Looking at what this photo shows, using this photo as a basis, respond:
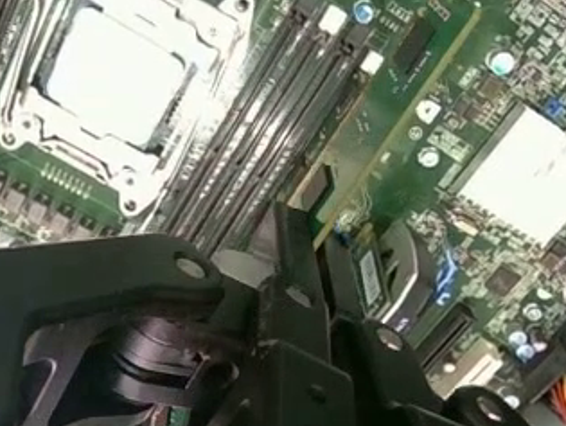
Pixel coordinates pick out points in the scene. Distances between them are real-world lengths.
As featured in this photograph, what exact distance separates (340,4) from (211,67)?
0.052m

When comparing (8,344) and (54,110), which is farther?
(54,110)

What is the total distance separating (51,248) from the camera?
9.9cm

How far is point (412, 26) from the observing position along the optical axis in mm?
270

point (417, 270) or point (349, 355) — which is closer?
point (349, 355)

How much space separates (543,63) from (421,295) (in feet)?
0.338

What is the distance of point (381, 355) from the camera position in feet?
0.408

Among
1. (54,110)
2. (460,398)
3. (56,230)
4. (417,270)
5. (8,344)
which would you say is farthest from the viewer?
(56,230)

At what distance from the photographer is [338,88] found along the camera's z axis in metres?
0.279

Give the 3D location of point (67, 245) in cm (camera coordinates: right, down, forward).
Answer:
(-3.1, 0.5, 10.1)

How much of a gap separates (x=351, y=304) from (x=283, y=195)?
0.160 meters

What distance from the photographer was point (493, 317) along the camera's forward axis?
0.320m

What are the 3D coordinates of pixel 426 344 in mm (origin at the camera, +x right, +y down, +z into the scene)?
(65, 60, 323)

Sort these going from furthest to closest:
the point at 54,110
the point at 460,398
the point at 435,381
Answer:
the point at 435,381 > the point at 54,110 > the point at 460,398

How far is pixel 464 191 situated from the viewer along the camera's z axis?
0.289 m

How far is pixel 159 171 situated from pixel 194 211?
0.90 inches

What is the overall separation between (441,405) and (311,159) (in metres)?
0.184

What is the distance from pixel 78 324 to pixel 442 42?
0.704 ft

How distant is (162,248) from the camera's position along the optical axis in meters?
0.115

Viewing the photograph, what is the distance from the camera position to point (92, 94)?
0.905 feet

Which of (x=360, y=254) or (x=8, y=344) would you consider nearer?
(x=8, y=344)

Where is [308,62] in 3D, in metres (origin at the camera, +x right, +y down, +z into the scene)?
(0.009, -0.056, 0.274)

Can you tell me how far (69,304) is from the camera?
0.089 meters
